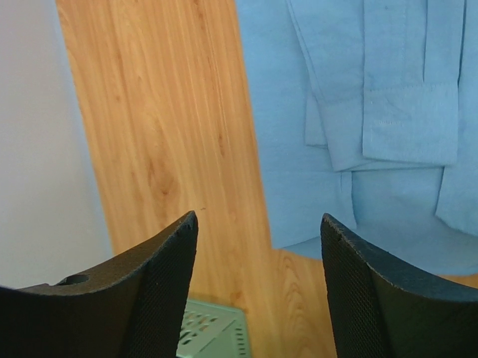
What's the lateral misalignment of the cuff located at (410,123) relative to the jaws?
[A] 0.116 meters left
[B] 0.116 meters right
B
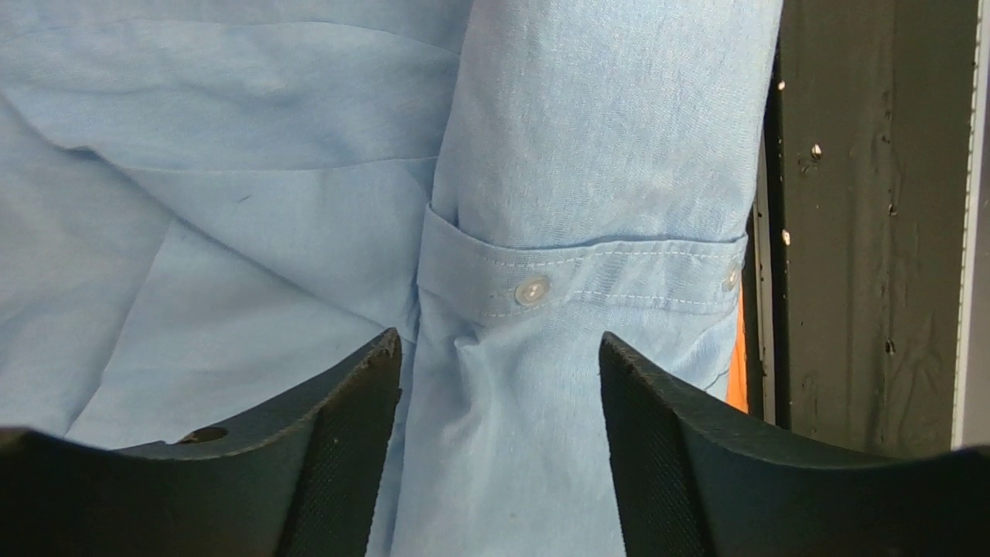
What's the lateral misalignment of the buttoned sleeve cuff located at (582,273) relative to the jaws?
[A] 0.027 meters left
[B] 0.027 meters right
B
